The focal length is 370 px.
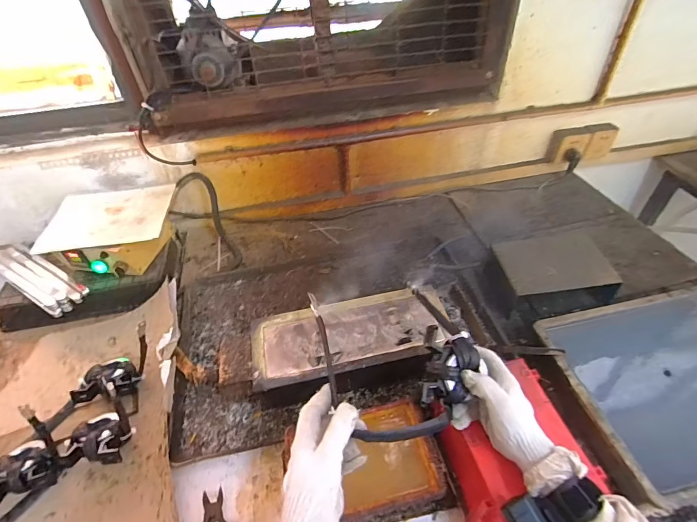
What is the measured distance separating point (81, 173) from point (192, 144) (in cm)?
27.4

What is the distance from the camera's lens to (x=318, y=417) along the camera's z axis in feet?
1.406

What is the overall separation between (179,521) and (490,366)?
48.3 centimetres

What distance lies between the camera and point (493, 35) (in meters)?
0.877

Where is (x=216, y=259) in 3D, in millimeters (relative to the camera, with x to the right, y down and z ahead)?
(-334, -4, 949)

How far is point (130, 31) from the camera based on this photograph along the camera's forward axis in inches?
28.40

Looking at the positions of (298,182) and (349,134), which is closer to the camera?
(349,134)

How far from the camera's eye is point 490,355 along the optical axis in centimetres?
48.8

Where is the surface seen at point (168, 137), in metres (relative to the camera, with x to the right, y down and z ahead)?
(-0.435, -0.298, 0.906)

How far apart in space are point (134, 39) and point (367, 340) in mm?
730

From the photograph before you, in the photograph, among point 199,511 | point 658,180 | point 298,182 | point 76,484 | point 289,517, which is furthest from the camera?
point 658,180

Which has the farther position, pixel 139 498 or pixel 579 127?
pixel 579 127

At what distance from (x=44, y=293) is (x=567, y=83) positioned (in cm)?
135.4

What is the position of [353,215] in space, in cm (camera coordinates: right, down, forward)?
(1.4, -13.3, 109.6)

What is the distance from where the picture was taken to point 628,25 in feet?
2.895

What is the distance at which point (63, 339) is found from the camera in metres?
0.794

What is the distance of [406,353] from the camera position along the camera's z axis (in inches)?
23.87

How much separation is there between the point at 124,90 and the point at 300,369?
2.519 feet

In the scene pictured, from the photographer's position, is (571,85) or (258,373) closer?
(258,373)

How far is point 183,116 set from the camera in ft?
2.828

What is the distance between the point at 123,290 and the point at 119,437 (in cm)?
33.6

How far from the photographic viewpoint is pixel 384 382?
2.158ft

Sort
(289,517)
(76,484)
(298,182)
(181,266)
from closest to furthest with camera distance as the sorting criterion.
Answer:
(289,517) < (76,484) < (181,266) < (298,182)
